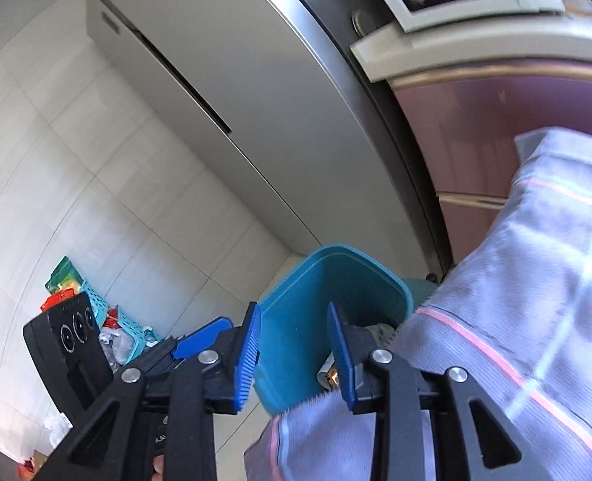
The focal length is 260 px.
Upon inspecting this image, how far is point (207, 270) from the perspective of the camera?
1342mm

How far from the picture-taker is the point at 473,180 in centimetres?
48.7

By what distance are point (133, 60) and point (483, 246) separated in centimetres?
120.4

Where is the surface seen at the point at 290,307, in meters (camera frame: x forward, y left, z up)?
(0.383, 0.009, -0.101)

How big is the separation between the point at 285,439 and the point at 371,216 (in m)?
0.659

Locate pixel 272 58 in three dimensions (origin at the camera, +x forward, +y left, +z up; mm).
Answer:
(441, 48, 382)

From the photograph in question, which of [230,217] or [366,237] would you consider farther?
[230,217]

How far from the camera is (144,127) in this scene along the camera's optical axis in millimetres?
1019

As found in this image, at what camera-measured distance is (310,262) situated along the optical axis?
372mm

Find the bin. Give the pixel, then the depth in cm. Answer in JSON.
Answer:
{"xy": [302, 291], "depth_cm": 38.3}

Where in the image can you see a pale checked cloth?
(542, 291)

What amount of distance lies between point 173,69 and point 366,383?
97.6 centimetres

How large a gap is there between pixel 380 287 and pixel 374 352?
0.791 ft

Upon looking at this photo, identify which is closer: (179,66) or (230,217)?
(179,66)

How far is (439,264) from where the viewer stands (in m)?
0.791

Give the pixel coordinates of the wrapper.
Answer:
(334, 373)

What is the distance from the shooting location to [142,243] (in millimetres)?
1113

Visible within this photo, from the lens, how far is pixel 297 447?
0.148 meters

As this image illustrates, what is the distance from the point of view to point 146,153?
1.056 m

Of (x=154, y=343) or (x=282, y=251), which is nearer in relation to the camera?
(x=154, y=343)
